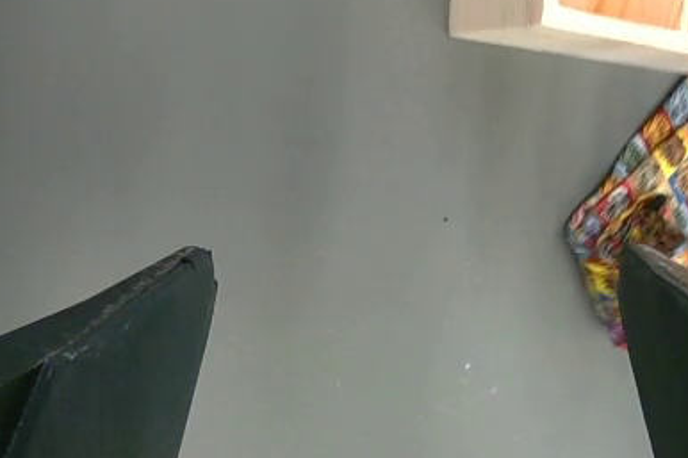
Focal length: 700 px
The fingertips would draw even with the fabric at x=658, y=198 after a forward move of 5 in.
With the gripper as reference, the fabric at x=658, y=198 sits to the right.
